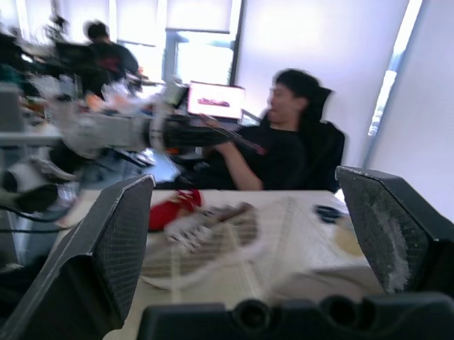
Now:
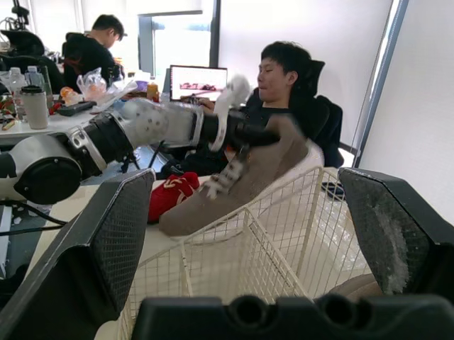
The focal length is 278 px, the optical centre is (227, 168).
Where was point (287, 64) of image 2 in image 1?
[297, 90]
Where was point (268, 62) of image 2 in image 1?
[279, 87]
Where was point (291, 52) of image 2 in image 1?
[301, 78]
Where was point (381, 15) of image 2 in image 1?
[387, 51]
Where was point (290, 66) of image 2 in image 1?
[300, 92]
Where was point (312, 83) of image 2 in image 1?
[319, 109]
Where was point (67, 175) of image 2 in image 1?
moved
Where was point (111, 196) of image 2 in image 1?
on the gripper
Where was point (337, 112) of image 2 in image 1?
[340, 138]
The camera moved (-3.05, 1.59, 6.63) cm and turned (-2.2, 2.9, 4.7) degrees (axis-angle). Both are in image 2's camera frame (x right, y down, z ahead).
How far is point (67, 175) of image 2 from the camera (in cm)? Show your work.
Same point in image 1: it moved, so can't triangulate
Estimated depth: about 31.3 cm
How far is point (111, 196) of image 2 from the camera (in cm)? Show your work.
Same point in image 1: it moves with the camera, so can't triangulate
Estimated depth: about 7.1 cm
